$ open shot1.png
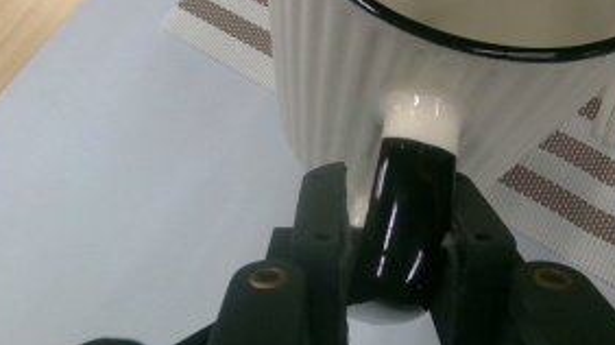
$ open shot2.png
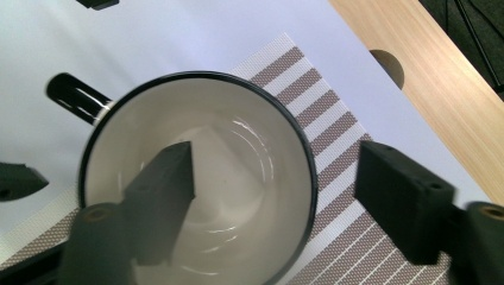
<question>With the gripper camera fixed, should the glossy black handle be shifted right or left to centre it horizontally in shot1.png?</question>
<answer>Left</answer>
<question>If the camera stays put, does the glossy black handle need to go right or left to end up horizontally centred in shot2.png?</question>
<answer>Right</answer>
